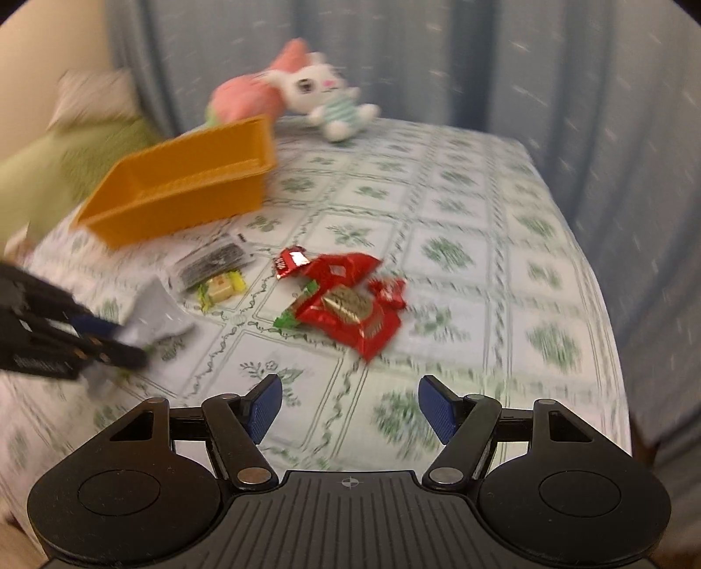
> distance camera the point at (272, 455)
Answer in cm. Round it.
Roughly 18 cm.
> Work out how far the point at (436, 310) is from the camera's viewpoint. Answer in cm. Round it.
The depth is 26 cm.
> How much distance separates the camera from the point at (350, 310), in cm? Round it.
Close to 22 cm.
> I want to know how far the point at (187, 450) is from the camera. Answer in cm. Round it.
Its depth is about 16 cm.
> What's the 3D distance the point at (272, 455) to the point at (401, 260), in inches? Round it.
~8 in
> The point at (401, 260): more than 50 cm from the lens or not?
No
